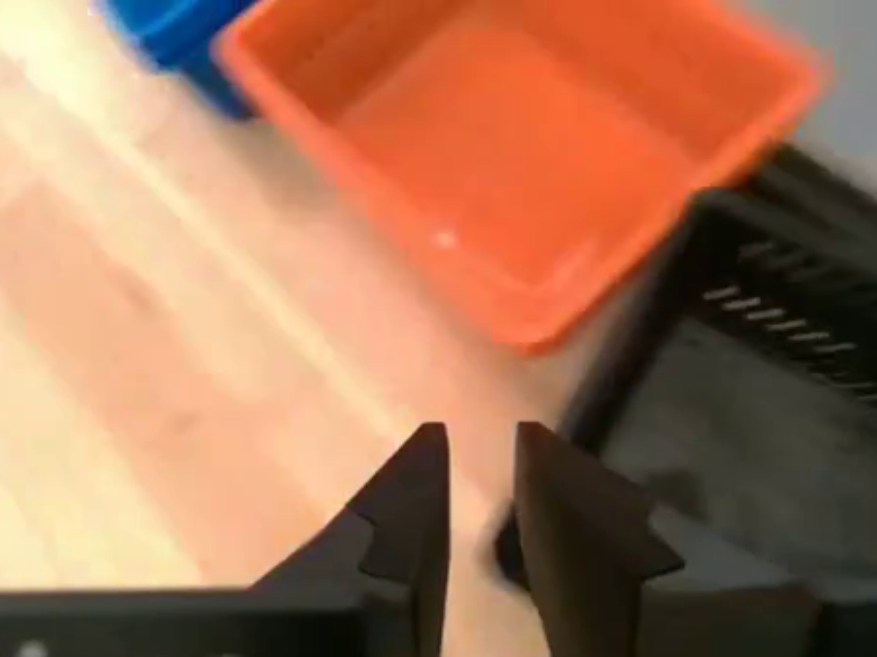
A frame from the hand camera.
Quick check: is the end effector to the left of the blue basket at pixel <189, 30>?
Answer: No
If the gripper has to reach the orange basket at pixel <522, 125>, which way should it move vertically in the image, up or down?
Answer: up
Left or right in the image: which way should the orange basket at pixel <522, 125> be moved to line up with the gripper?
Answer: left
